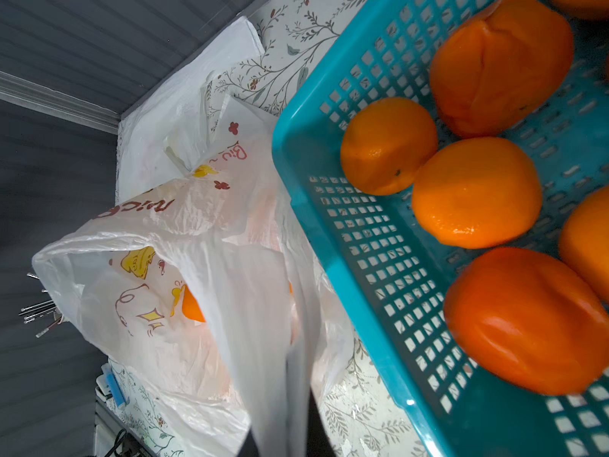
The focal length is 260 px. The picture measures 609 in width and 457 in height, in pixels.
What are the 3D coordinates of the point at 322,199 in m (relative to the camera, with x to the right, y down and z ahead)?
(0.013, -0.021, 0.198)

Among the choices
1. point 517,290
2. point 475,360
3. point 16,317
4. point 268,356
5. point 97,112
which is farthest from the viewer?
point 97,112

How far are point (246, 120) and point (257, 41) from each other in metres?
0.098

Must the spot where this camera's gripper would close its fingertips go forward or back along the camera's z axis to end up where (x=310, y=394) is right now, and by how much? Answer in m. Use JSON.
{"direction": "back", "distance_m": 0.022}

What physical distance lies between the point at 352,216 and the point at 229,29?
32.1 centimetres

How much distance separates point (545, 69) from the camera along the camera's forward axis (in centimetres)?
15.3

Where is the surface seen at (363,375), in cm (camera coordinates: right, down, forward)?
(5.9, 13.8, 26.4)

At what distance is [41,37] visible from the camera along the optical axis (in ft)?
1.504

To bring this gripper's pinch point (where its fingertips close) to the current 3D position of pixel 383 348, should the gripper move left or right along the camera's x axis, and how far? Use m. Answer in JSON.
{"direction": "right", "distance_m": 0.050}

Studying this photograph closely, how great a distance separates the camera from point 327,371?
0.869 feet

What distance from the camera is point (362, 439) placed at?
10.30 inches

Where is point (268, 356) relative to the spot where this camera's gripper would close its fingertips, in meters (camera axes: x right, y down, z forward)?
(-0.012, 0.006, 0.022)

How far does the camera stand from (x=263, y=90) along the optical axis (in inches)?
14.18

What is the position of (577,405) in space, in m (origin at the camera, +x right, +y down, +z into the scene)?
(0.145, 0.088, 0.147)

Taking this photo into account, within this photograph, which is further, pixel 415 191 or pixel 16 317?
pixel 16 317

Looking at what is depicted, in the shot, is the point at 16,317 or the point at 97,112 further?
the point at 97,112

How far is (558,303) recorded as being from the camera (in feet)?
0.451

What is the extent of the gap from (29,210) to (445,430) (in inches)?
34.75

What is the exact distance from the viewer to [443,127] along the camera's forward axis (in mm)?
231

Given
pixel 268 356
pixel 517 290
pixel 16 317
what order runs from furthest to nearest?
pixel 16 317
pixel 517 290
pixel 268 356

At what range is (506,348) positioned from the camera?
0.477ft

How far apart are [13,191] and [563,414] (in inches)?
37.32

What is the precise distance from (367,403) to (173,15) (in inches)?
24.07

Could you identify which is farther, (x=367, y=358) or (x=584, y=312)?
(x=367, y=358)

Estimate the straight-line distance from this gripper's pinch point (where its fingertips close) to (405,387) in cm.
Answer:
8.2

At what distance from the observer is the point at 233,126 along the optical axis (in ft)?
1.268

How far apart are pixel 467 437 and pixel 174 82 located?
0.569 metres
